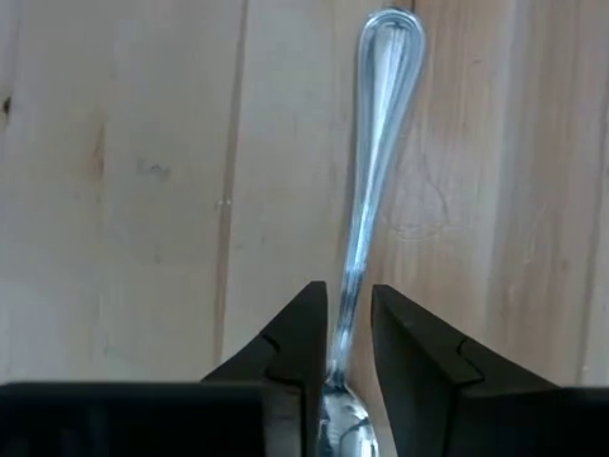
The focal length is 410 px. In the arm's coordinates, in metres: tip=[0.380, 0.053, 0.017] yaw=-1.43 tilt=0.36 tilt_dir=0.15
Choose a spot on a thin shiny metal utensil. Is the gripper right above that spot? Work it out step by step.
Thin shiny metal utensil: at (392, 38)
Spot straight below the gripper: (345, 287)
Gap right in the image ≈ 0.014 m
Gap up in the image ≈ 0.081 m
Image right, in the arm's axes = (cos(yaw), sin(yaw)) = (cos(-1.43), sin(-1.43)) = (0.140, -0.990)
Image up, in the arm's axes = (-sin(yaw), cos(yaw)) = (0.990, 0.140)
Move = gap right × image right + gap up × image up = 0.014 × (0.140, -0.990) + 0.081 × (0.990, 0.140) = (0.082, -0.003) m
New position = tip + move = (0.380, 0.053) + (0.082, -0.003) = (0.462, 0.050) m
Length of the move = √(0.082² + (-0.003)²) = 0.082 m
Lined up (within 0.02 m)? 0.082 ≥ 0.02, so no
